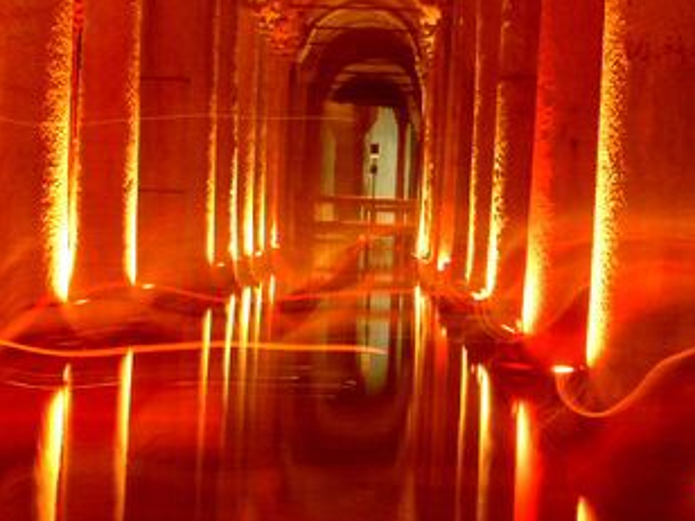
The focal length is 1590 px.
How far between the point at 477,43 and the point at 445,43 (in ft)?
34.9

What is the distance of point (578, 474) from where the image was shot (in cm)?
798

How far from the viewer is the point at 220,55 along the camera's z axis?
23.9 m

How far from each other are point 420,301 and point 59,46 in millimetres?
10652

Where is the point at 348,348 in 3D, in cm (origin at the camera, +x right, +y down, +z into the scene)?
(1, 79, 1434)

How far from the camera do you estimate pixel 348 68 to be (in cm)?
5771

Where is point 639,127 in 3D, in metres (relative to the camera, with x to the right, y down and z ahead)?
(1.53, -0.70, 8.52)

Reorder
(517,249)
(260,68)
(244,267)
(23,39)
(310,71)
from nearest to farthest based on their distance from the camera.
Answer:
(23,39) → (517,249) → (244,267) → (260,68) → (310,71)

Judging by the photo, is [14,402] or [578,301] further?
[578,301]

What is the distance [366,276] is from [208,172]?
9.52 meters

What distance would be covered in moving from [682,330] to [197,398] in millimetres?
3263

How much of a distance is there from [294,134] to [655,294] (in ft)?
106

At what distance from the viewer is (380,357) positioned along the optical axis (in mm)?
13569

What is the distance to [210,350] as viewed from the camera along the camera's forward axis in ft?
44.8

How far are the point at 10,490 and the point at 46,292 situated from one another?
535cm

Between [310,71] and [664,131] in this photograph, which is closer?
[664,131]

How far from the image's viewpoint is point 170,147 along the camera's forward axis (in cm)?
1725

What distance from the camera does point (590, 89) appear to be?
11370 mm

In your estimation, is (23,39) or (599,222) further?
(23,39)

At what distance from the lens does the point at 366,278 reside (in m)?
27.3

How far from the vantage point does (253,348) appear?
13970 mm

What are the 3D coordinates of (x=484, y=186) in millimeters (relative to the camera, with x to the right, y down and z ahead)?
(1549, -848, 18355)

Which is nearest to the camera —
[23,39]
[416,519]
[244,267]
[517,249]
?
[416,519]
